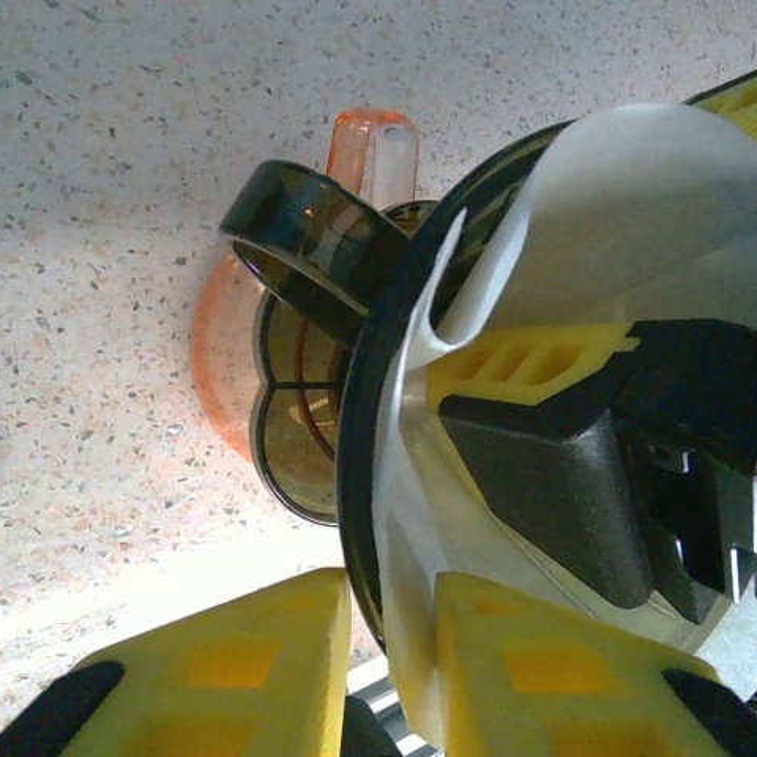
Query: With the photo rotated by two full turns, is the tilted dripper at 407,316 to the right or left of the paper filter at 667,207?
A. left
B. right
Result: A. left
Query: Does hugging the left side of the frame give more or less clearance from the paper filter at 667,207 than hugging the right side?
A. more
B. less
Result: A. more
